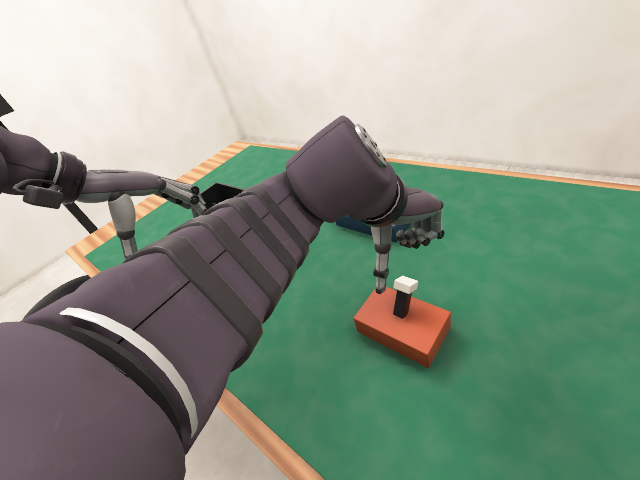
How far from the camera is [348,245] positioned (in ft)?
2.576

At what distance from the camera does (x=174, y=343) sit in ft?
0.407

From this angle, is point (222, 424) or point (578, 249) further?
point (222, 424)

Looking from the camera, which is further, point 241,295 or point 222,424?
point 222,424

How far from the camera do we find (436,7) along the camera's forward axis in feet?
6.049

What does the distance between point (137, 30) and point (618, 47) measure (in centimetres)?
344.5

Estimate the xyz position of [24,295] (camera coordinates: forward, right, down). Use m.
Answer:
(2.498, -2.326, 0.437)

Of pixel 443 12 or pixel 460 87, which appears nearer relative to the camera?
pixel 443 12

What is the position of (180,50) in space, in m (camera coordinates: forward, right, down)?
(3.131, -1.376, -1.869)

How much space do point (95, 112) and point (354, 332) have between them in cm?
320.4

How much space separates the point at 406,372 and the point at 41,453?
1.703 feet

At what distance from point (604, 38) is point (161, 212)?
215.1 cm

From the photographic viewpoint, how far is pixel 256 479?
3.776 ft

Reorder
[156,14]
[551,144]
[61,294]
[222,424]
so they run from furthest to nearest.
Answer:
1. [156,14]
2. [551,144]
3. [61,294]
4. [222,424]

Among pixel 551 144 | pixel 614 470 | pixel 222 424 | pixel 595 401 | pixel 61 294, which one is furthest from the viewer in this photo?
pixel 551 144

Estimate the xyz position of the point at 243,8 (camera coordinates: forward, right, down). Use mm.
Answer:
(2690, -648, -1962)

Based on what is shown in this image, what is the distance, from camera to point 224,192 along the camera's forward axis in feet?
3.079

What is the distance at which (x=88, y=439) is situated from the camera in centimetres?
7.6

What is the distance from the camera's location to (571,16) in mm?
1532

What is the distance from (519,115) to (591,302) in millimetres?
1818

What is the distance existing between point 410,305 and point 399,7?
211.8 centimetres

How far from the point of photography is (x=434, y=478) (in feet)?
1.340

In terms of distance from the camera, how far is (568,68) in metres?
1.658
